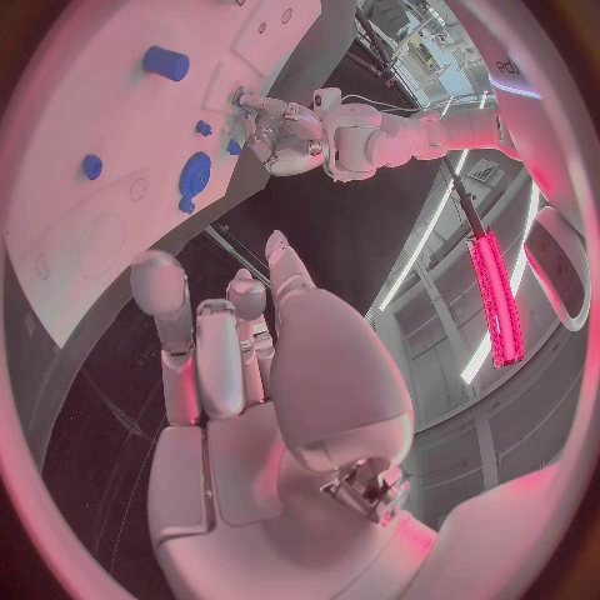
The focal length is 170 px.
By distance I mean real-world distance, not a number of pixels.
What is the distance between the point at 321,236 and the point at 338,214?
0.172m

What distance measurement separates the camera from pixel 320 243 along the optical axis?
3.745ft

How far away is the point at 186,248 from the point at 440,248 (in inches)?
156.32

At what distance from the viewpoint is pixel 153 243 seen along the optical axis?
194 millimetres

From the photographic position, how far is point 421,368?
2.097 meters

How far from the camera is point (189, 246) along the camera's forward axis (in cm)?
70.0

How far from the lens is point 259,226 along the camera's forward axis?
1.038m

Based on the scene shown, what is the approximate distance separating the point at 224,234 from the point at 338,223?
753 mm

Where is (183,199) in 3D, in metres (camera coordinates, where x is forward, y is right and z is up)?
(0.208, -0.171, 0.124)

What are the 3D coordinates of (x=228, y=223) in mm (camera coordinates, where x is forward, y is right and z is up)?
(944, -405, 377)

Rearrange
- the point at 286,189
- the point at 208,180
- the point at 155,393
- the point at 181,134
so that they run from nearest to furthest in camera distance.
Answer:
the point at 181,134, the point at 208,180, the point at 155,393, the point at 286,189

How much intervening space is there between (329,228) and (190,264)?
2.893ft

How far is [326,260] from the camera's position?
118.8 centimetres

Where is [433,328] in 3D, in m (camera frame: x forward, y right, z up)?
(2.119, 2.196, -0.359)

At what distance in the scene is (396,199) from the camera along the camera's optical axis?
1.082 metres

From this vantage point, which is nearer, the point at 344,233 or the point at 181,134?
the point at 181,134

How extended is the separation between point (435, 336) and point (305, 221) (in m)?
2.504

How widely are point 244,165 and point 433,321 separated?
2979 mm

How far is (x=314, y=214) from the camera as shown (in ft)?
3.523

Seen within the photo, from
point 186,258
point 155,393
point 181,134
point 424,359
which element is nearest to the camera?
point 181,134

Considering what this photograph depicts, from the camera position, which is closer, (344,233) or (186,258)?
(186,258)

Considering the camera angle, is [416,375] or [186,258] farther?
[416,375]

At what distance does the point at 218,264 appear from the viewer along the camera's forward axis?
31.29 inches
